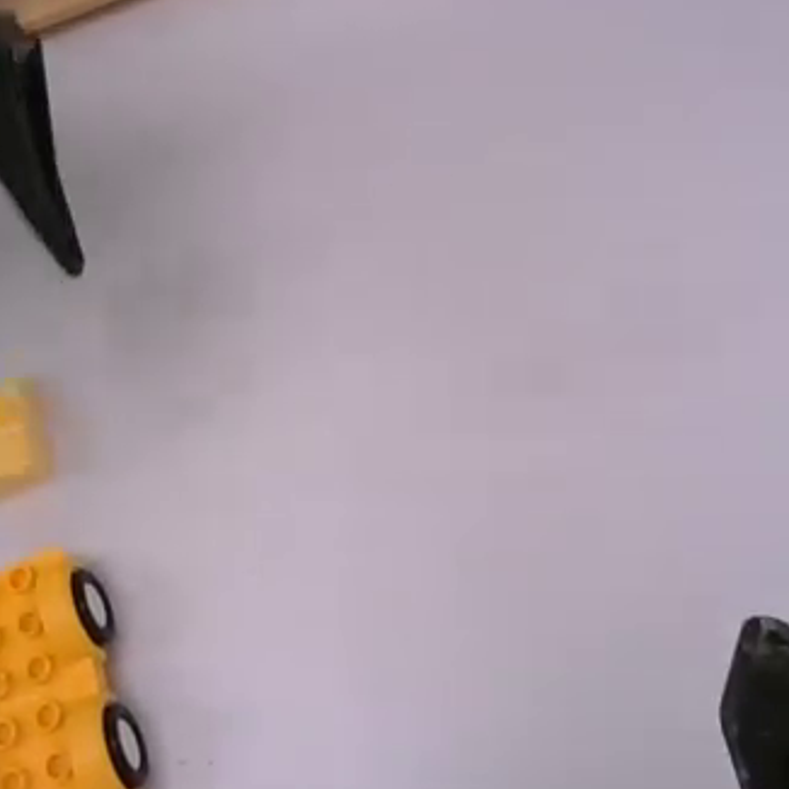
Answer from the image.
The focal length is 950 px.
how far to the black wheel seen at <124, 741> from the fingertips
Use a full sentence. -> From the end effector fingertips to the black wheel seen at <124, 741> it is 24.0 cm.
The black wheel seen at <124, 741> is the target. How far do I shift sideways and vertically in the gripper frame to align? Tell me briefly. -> Shift 4.5 cm to the left and 18.3 cm down.
